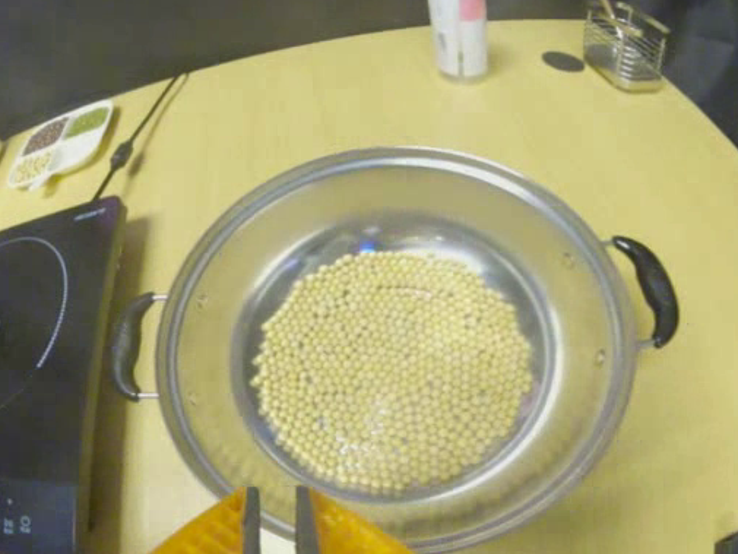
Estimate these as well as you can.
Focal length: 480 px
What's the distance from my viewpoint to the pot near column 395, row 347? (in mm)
315 mm.

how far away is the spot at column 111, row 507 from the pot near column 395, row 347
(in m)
0.244 m.

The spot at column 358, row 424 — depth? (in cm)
28.7 cm.

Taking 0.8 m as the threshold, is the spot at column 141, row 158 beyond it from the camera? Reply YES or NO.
NO.

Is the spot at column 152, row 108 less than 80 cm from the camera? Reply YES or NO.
YES.

